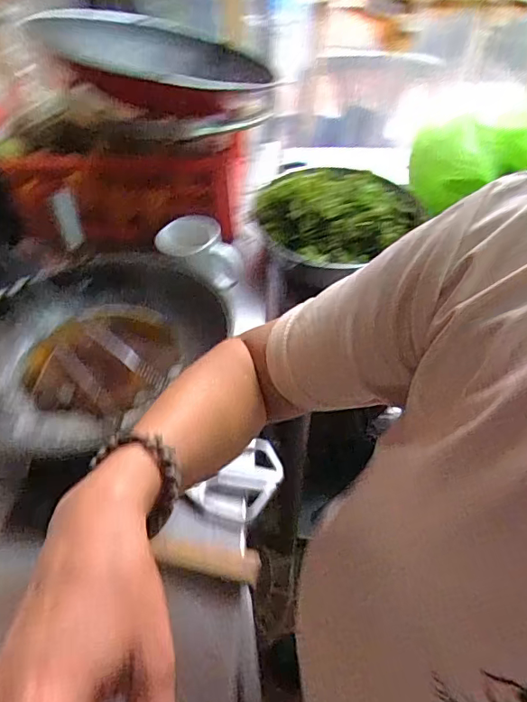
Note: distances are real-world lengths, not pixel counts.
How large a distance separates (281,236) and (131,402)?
1.042 feet

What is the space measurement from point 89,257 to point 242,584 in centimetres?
46.3

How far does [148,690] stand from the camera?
192mm

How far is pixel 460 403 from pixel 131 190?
27.63 inches

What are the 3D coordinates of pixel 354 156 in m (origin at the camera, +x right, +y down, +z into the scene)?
(0.198, -0.424, 1.103)

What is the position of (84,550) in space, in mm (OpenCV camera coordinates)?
(-72, 80, 203)

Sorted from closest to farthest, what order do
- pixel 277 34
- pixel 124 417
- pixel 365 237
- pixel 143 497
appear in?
pixel 143 497 < pixel 124 417 < pixel 365 237 < pixel 277 34

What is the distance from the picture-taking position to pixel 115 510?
8.69 inches

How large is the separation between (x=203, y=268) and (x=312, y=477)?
2.410 feet

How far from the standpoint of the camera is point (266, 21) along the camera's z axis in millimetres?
2050

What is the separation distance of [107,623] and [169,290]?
56.8 cm

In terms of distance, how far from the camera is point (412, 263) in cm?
27.5

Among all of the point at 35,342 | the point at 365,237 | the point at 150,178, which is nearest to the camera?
the point at 35,342

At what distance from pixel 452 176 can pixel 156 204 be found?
1.496 ft

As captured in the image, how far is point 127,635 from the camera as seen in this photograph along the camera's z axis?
7.47 inches

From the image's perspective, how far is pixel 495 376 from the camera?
0.735 ft

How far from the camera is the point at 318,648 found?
37.3cm

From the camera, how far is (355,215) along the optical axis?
729mm

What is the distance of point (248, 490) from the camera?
540mm

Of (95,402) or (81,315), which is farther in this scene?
(81,315)

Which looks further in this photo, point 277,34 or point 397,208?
point 277,34

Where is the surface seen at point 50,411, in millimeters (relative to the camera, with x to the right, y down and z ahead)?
(-251, 72, 597)

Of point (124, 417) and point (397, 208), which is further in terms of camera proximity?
point (397, 208)
